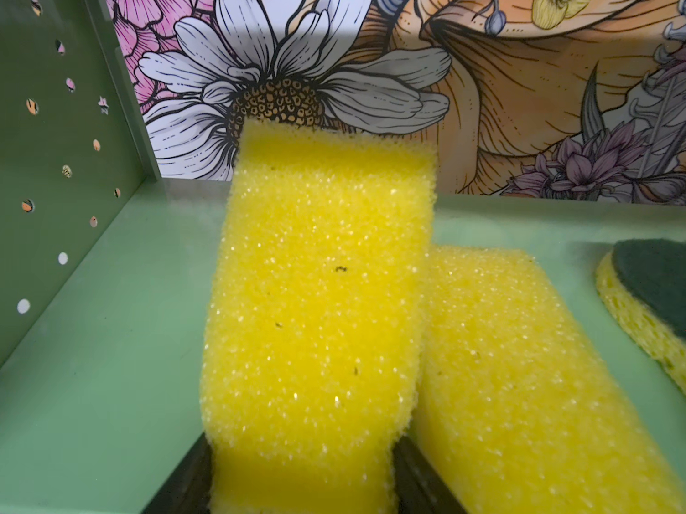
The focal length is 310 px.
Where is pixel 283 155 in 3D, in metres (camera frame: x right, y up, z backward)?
(-0.021, 0.031, -0.102)

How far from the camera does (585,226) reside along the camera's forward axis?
0.767 ft

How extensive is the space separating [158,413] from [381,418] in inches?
3.38

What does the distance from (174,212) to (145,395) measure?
119mm

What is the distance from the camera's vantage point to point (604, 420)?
0.109 metres

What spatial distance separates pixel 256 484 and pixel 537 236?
21.6cm

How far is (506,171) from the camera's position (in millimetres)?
363

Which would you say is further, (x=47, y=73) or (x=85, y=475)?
(x=47, y=73)

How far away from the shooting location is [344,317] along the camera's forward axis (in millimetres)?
90

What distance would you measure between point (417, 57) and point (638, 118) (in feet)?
0.712

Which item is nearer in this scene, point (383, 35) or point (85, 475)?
point (85, 475)

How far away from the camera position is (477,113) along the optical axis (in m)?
0.323

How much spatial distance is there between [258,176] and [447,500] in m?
0.094

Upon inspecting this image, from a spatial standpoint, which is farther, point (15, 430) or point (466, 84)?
point (466, 84)

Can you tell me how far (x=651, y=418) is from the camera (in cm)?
13.9

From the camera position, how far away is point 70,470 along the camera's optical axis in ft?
0.294

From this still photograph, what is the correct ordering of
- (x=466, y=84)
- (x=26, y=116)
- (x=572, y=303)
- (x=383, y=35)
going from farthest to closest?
(x=466, y=84), (x=383, y=35), (x=572, y=303), (x=26, y=116)

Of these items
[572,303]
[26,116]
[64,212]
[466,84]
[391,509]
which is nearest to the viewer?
[391,509]

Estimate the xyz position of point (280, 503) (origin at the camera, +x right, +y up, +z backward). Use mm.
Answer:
(-17, -61, -76)

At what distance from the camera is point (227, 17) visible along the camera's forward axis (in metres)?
0.263

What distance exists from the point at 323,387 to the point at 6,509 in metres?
0.109

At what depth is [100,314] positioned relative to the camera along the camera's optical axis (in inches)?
5.20

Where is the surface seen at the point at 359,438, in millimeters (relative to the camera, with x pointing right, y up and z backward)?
(4, -46, -83)
